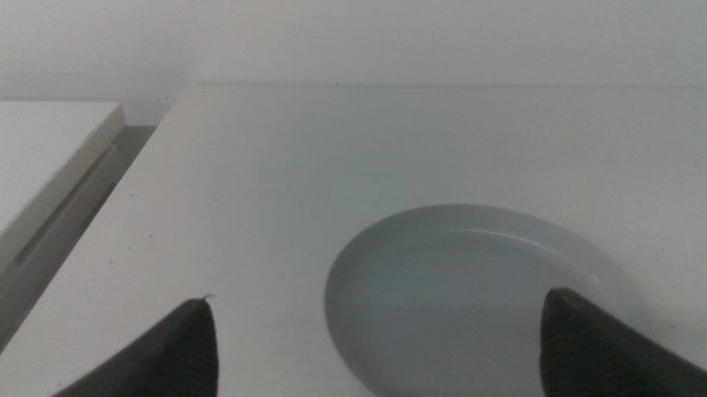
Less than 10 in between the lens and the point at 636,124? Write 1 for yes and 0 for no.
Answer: 0
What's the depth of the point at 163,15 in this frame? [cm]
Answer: Roughly 57.2 cm.
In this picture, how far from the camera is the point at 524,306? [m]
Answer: 0.317 m or so.
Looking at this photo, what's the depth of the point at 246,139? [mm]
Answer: Close to 500 mm.
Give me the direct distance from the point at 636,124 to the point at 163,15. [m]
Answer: Somewhere around 0.495 m.
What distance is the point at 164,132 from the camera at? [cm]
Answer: Maybe 51.4 cm.
